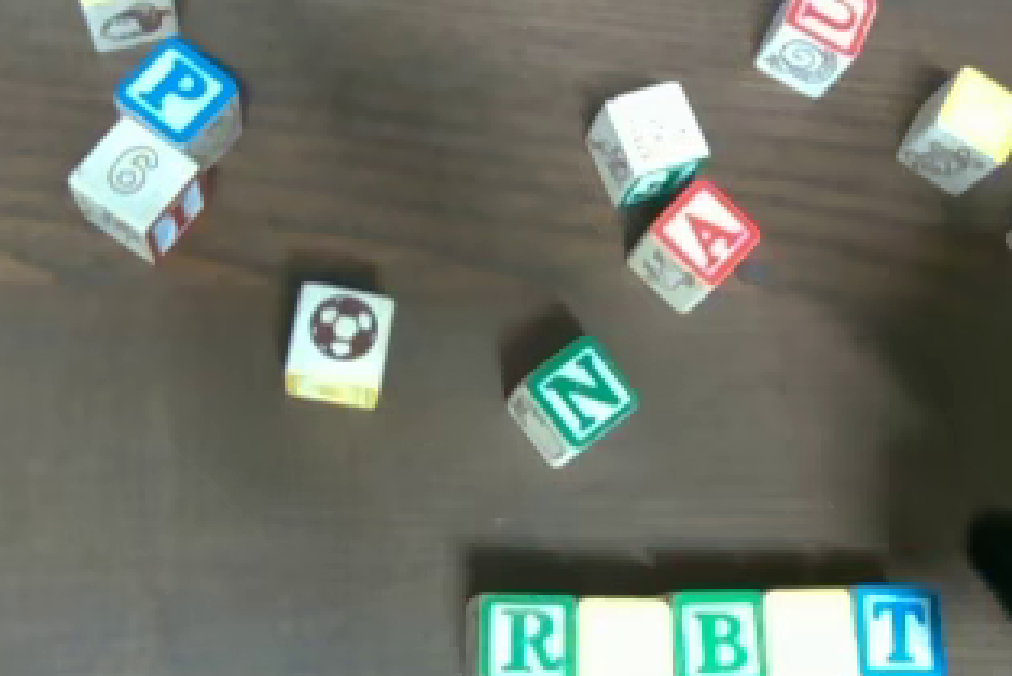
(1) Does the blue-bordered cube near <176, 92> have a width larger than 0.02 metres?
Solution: yep
